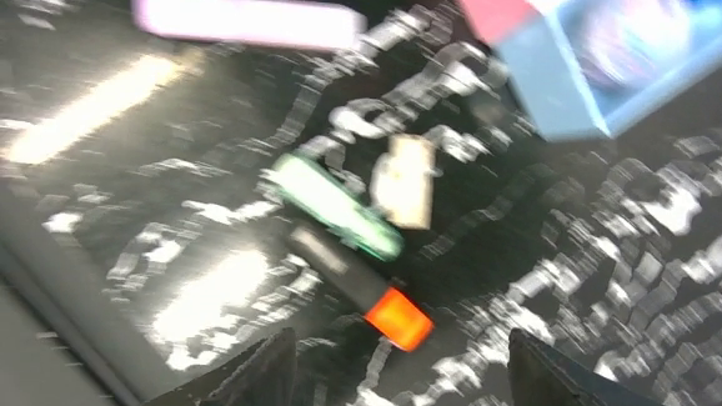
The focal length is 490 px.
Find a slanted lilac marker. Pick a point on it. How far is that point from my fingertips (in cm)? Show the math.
Where the fingertips would meet: pixel (398, 341), depth ≈ 14.9 cm
Slanted lilac marker: pixel (170, 13), depth ≈ 26.5 cm
Forward = object depth − fingertip depth = 26.5 − 14.9 = 11.6 cm
Right of the fingertips ≈ -12.7 cm
Down from the fingertips ≈ -16.4 cm
Distance = √(forward² + right² + down²) = √(11.6² + (-12.7)² + (-16.4)²) = 23.8 cm
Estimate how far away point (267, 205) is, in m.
0.304
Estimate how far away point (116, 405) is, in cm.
30.4
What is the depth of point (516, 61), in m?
0.301
